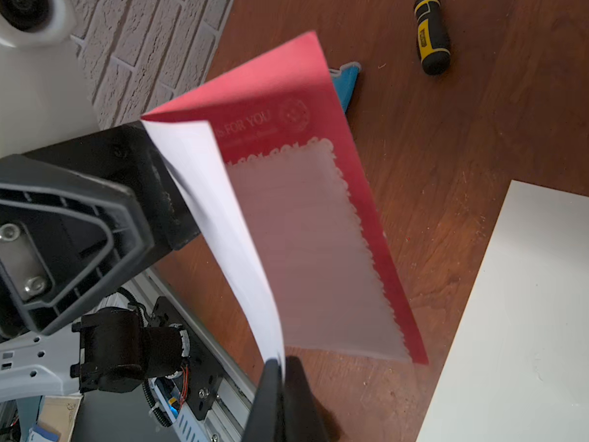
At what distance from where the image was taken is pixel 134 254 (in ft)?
0.311

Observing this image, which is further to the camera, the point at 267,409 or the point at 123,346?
the point at 123,346

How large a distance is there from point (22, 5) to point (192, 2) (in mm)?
640

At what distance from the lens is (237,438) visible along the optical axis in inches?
16.22

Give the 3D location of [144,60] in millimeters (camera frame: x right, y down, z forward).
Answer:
(-300, -301, 620)

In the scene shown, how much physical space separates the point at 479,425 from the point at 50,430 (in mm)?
792

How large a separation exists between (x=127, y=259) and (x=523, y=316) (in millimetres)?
278

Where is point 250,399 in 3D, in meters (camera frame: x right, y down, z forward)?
(-0.054, 0.197, 0.411)

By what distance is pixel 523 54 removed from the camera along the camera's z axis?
0.937ft

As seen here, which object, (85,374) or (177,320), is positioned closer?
(85,374)

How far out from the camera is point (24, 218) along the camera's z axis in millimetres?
116

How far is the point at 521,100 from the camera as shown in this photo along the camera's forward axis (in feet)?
0.922

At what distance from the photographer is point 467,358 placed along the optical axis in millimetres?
278

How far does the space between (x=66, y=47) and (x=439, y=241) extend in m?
0.302

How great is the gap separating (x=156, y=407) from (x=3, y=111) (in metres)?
0.512

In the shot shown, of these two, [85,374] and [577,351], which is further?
[85,374]

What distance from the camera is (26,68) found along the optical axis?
12.9 centimetres

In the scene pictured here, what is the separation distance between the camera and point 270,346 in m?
0.103

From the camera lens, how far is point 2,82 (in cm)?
12.3

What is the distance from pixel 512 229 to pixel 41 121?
1.042ft

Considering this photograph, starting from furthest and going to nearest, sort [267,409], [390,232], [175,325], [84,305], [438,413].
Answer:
1. [175,325]
2. [390,232]
3. [438,413]
4. [84,305]
5. [267,409]

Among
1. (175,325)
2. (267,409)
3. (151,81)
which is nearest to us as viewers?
(267,409)

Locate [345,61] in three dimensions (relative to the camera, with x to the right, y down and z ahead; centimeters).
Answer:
(6.4, -19.5, 41.3)
